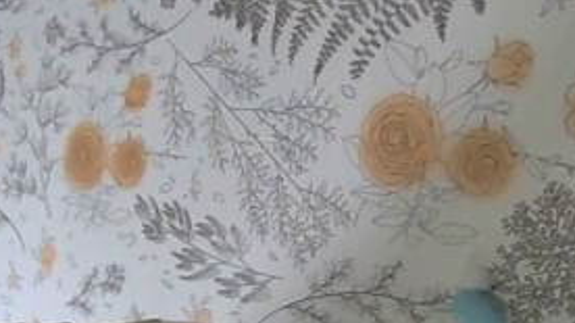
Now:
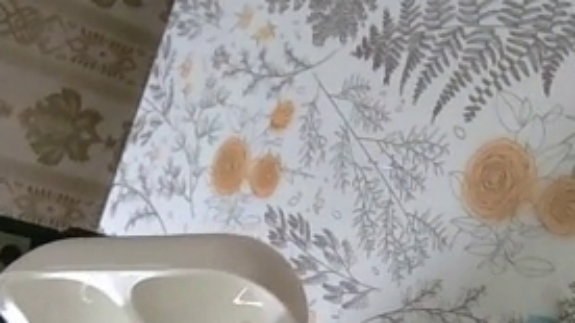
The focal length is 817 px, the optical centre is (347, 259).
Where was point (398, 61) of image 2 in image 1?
[266, 17]
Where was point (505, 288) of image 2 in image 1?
[424, 261]
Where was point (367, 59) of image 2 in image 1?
[229, 18]
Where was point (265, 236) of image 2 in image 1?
[140, 230]
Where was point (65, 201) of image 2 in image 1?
out of view
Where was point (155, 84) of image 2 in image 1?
out of view
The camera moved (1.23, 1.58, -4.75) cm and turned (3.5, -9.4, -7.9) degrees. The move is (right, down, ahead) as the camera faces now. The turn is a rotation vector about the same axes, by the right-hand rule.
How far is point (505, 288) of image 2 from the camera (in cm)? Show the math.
Same point in image 1: (424, 261)
Lens distortion: small
Without the rotation = (424, 261) rotated by (-3.5, 9.4, 7.9) degrees = (558, 332)
Parallax in x = 558 - 505 = 53 px
Pixels from centre = 558 - 347 = 211 px
Depth = (focal length × move right - pixels from centre × move ahead) / parallax = (817 × 1.23 - 211 × (-4.75)) / 53 = (1004.91 - (-1002.25)) / 53 = 2007.16 / 53 = 37.9 cm
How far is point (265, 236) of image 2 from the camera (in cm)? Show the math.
Same point in image 1: (140, 230)
Lens distortion: small
Without the rotation = (140, 230) rotated by (-3.5, 9.4, 7.9) degrees = (280, 262)
Parallax in y = 262 - 236 = 26 px
Pixels from centre = 262 - 259 = 3 px
Depth = (focal length × move down - pixels from centre × move ahead) / parallax = (817 × 1.58 - 3 × (-4.75)) / 26 = (1290.86 - (-14.25)) / 26 = 1305.11 / 26 = 50.2 cm
